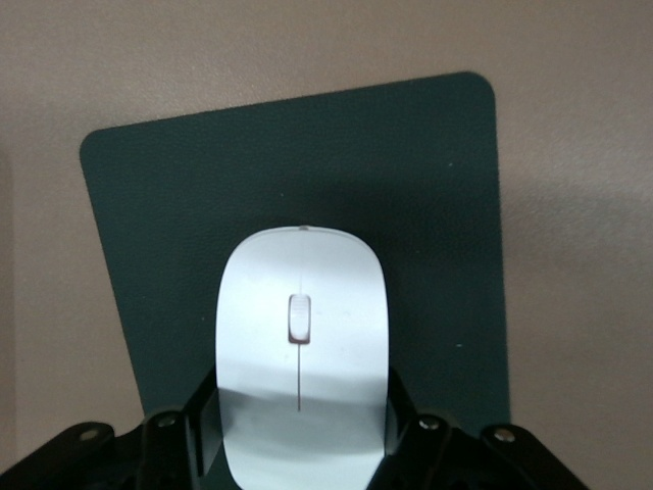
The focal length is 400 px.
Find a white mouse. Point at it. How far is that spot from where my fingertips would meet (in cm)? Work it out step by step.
Where the fingertips would meet: pixel (304, 399), depth ≈ 16.4 cm
White mouse: pixel (302, 321), depth ≈ 12.2 cm
Ahead = object depth − fingertip depth = 12.2 − 16.4 = -4.2 cm
Right of the fingertips ≈ 0.2 cm
Down from the fingertips ≈ -4.0 cm
Total distance = √(ahead² + right² + down²) = √((-4.2)² + 0.2² + (-4.0)²) = 5.8 cm
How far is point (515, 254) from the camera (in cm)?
15.6
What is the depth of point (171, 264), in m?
0.163
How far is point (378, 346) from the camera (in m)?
0.123
